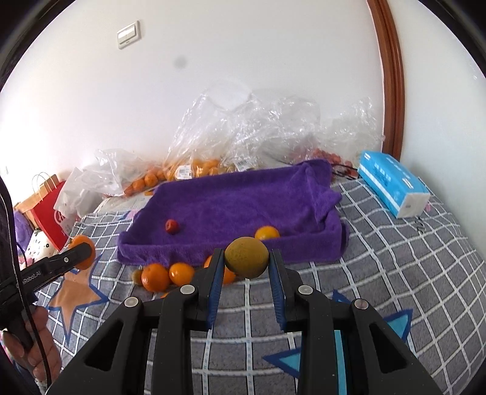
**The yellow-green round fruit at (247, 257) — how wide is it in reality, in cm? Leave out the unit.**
2.7

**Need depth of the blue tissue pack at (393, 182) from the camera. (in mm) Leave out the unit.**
245

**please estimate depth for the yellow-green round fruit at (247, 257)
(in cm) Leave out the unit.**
10.9

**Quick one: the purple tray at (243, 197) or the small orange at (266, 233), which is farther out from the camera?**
purple tray

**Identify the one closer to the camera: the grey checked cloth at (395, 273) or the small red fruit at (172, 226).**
grey checked cloth

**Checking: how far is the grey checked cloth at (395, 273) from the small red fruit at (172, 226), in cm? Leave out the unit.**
34.3

